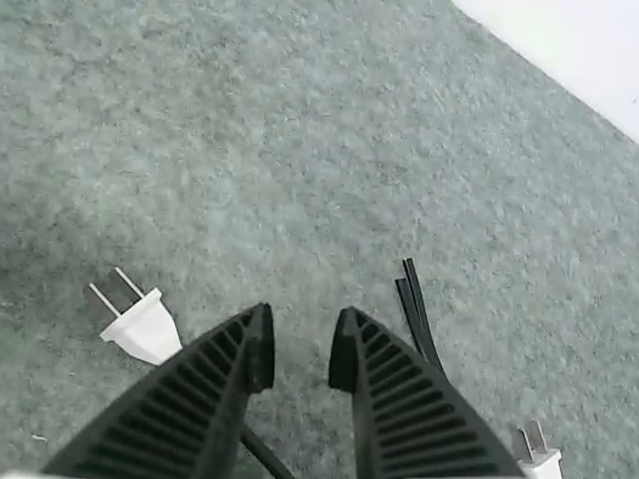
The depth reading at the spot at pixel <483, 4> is 17 in.
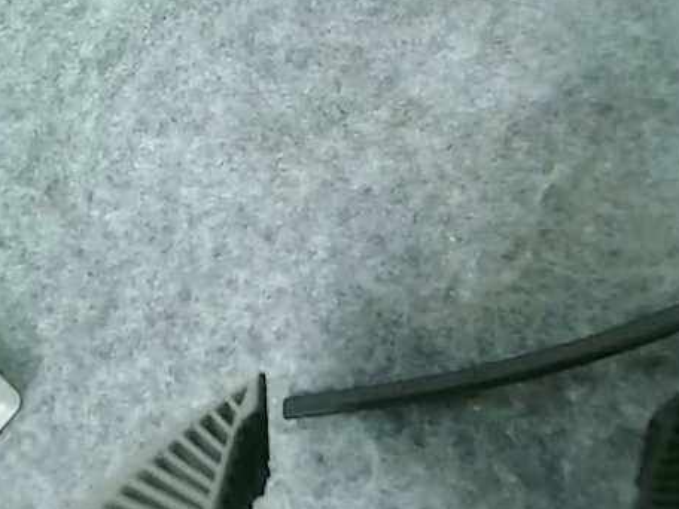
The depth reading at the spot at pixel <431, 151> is 7 in.
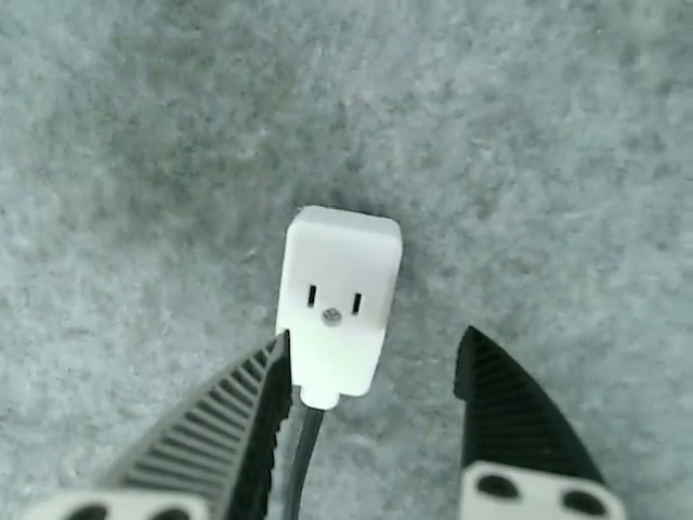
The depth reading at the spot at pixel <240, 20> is 5 in.
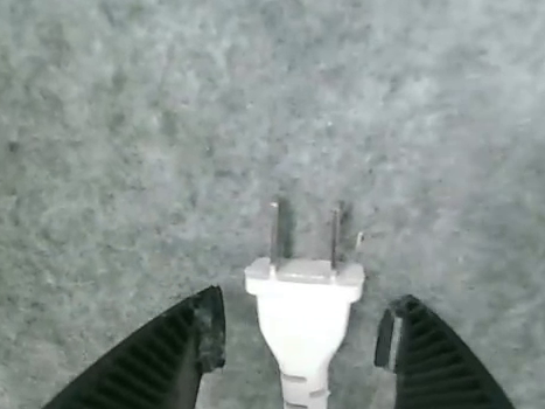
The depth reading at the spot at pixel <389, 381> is 5 in.
